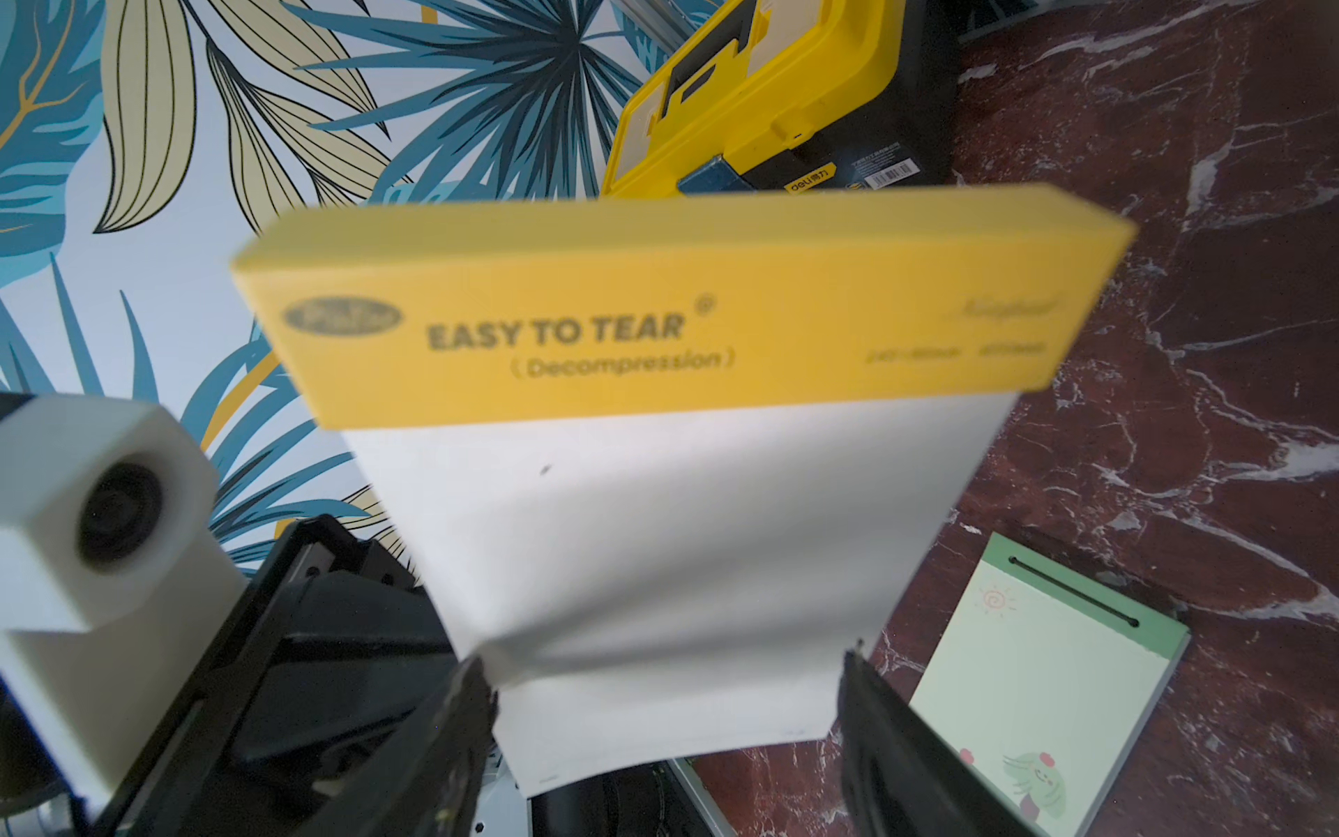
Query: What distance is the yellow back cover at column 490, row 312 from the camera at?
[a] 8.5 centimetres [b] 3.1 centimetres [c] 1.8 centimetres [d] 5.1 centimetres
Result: [d]
